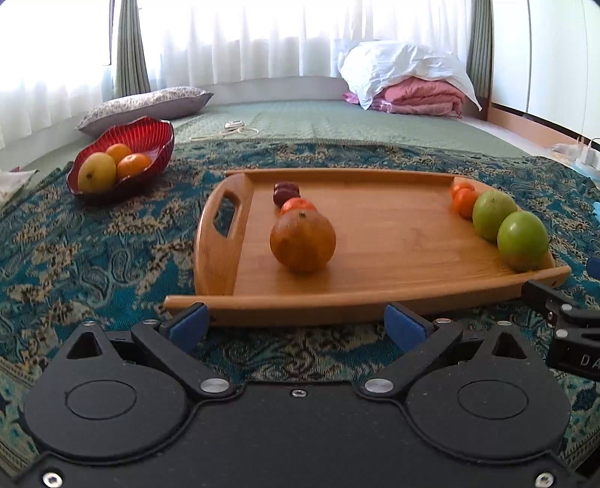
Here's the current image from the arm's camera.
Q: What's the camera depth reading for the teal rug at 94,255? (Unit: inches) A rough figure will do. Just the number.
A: 10
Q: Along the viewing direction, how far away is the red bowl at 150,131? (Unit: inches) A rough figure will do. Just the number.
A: 19
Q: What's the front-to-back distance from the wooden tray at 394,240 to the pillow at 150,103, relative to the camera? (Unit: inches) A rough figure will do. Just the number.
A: 31
